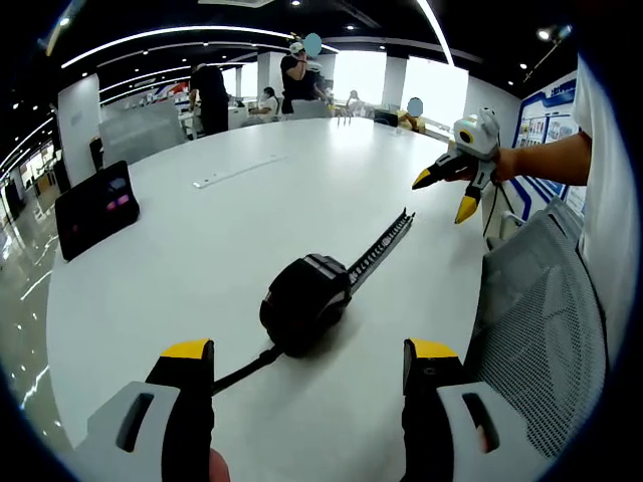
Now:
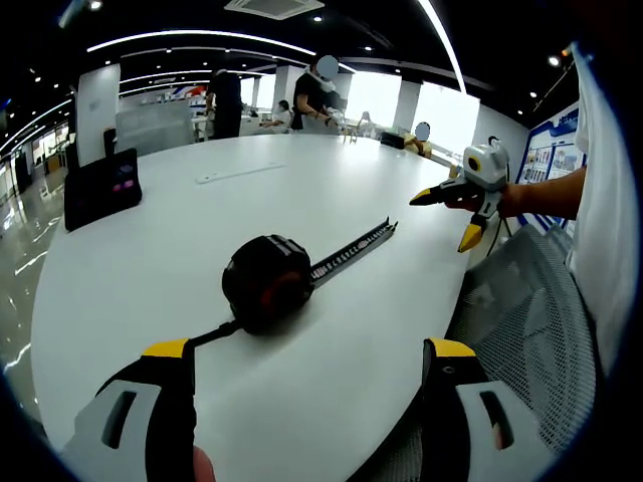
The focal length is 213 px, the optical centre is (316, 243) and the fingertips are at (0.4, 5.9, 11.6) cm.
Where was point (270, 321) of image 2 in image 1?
[313, 343]
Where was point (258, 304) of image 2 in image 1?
[301, 330]
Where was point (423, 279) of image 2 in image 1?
[449, 273]
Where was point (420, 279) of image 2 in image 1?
[446, 274]
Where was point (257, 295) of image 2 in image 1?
[301, 321]
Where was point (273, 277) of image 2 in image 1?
[319, 303]
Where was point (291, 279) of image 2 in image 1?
[337, 301]
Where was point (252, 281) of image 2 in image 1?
[295, 309]
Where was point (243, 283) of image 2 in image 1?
[285, 312]
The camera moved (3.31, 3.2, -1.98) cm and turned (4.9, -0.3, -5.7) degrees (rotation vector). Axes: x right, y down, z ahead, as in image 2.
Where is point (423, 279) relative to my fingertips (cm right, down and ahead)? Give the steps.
In image 1: (449, 273)
Lens distortion: too large to triangulate
Estimated depth: about 30.6 cm
Right of the camera: about 17.2 cm
Down from the camera: about 5.8 cm
From the fingertips = (right, down, depth) - fingertips = (17.2, 5.8, 30.6) - (0.4, 5.9, 11.6) = (16.8, -0.1, 19.0) cm
Would closing now pinch that exact spot? no
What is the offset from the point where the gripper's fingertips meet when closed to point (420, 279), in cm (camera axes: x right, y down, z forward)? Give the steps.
In image 1: (446, 274)
Lens distortion: too large to triangulate
Estimated depth: about 30.5 cm
Right of the camera: about 16.5 cm
Down from the camera: about 5.8 cm
From the fingertips = (right, down, depth) - fingertips = (16.5, 5.8, 30.5) - (0.4, 5.9, 11.6) = (16.1, -0.1, 18.9) cm
Would closing now pinch that exact spot? no
